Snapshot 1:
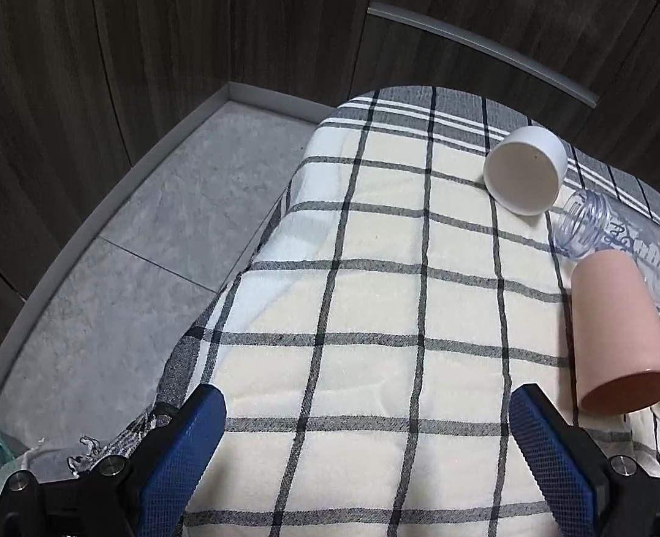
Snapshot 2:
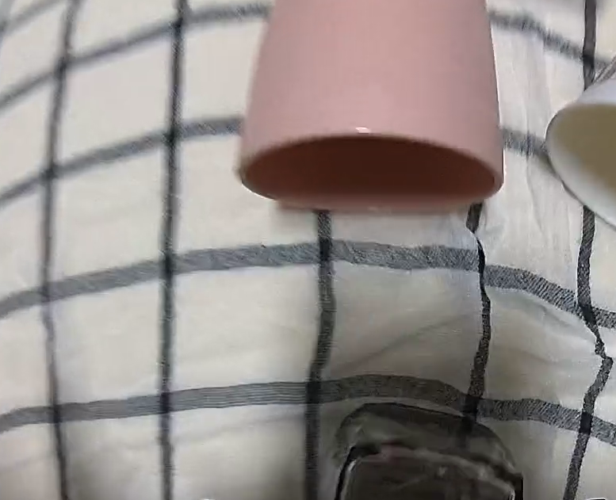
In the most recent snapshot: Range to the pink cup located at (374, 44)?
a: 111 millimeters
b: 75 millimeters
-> a
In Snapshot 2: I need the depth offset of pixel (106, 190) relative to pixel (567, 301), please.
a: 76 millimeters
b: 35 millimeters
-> b
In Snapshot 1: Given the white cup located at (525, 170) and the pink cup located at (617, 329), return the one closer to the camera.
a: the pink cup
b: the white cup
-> a
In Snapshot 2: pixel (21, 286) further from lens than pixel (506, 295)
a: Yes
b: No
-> a
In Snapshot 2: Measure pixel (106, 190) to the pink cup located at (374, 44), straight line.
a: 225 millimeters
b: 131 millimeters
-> b
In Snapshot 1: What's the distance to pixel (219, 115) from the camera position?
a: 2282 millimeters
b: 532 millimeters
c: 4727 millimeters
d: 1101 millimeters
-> d
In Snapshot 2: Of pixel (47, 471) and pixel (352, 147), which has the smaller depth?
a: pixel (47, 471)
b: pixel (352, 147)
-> b
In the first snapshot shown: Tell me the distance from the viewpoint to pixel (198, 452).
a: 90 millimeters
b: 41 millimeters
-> a
